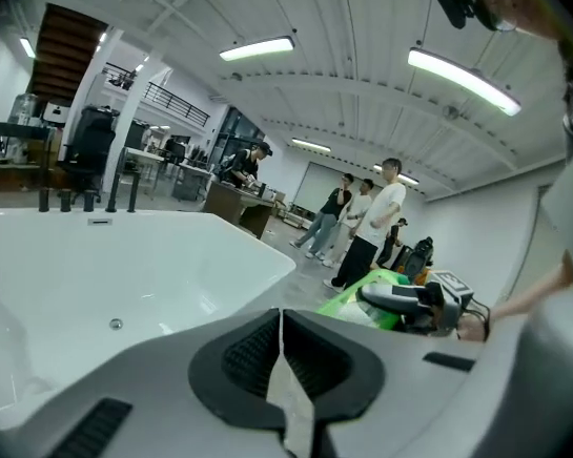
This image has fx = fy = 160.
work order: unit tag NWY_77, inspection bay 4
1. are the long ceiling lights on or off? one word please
on
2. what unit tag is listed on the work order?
the unit tag listed is NWY_77.
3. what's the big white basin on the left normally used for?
it's normally used for bathing in.
4. Is the point at (322,241) nearer to the point the photo was taken from than the point at (135,238)? Write 1 for yes and 0 for no.
0
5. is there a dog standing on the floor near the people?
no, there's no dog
6. Of the two, the spot located at (346,300) and the point at (349,103), which one is farther back?
point at (349,103)
7. Please report the distance between the lens and the point at (414,154). Give it in metres. Roughly is fine. Leave out the unit.
2.9
